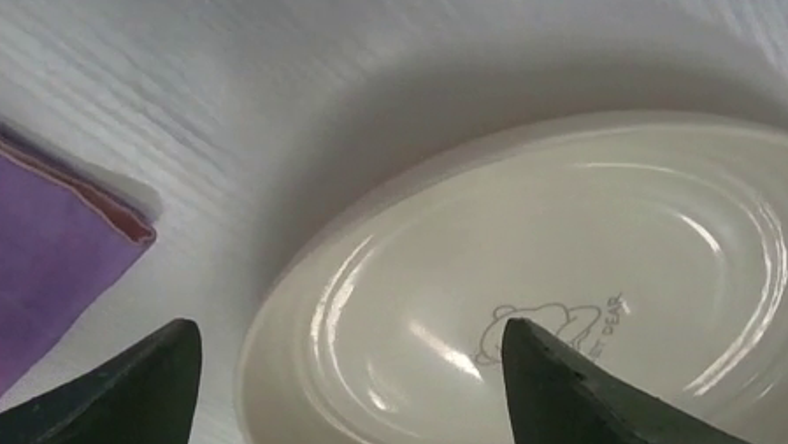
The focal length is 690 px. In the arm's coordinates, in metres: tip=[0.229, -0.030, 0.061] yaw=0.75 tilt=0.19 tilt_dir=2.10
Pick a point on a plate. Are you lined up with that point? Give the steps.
Plate: pixel (720, 258)
Going straight down, the gripper lands at: (345, 222)
Gap right in the image ≈ 0.114 m
Gap up in the image ≈ -0.026 m
Image right, in the arm's axes = (cos(yaw), sin(yaw)) = (cos(0.75), sin(0.75)) = (0.732, 0.682)
Image up, in the arm's axes = (-sin(yaw), cos(yaw)) = (-0.682, 0.732)
Move = gap right · image right + gap up · image up = 0.114 · (0.732, 0.682) + (-0.026) · (-0.682, 0.732) = (0.101, 0.059) m
New position = tip + move = (0.229, -0.030) + (0.101, 0.059) = (0.330, 0.029) m
Distance to move = √(0.101² + 0.059²) = 0.117 m
Lined up (within 0.02 m)? 0.117 ≥ 0.02, so no
